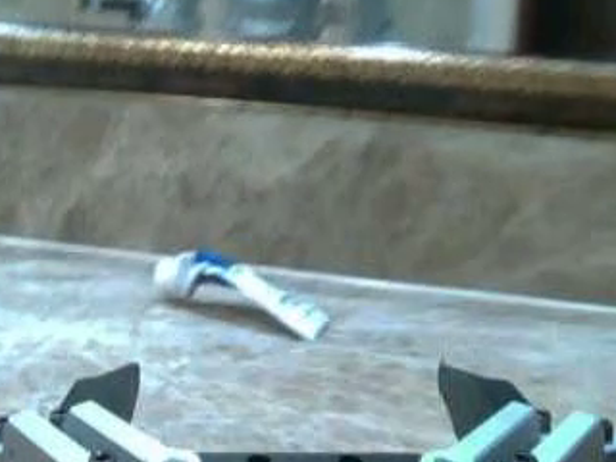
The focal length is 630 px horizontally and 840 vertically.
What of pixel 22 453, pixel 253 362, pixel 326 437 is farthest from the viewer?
pixel 253 362

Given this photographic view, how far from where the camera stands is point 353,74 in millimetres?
617

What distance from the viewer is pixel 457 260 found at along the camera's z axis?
2.113 feet

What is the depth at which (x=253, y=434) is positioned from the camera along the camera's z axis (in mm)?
387

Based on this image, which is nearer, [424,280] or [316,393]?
[316,393]

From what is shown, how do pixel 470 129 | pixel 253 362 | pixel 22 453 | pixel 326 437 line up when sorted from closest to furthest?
pixel 22 453 → pixel 326 437 → pixel 253 362 → pixel 470 129

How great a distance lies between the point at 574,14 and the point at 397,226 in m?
1.072

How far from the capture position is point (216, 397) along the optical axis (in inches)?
16.56

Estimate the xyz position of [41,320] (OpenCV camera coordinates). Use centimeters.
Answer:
(-21.8, 5.5, 49.9)

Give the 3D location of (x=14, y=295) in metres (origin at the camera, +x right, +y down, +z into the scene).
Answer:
(-0.260, 0.043, 0.538)

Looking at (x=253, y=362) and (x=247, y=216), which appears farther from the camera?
(x=247, y=216)

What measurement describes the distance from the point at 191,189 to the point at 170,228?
4.0 cm

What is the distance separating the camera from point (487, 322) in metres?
0.582

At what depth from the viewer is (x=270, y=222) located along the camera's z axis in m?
0.655

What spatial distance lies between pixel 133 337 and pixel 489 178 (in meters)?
0.360

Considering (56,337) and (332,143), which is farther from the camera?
(332,143)

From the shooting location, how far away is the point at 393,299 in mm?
617

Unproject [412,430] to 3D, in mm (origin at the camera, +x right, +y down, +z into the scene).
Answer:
(65, 94, 411)

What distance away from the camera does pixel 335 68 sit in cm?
61.7

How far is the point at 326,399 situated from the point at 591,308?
0.326 metres

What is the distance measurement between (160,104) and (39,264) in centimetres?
17.3

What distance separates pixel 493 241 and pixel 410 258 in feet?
0.266

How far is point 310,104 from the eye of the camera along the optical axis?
0.636 m
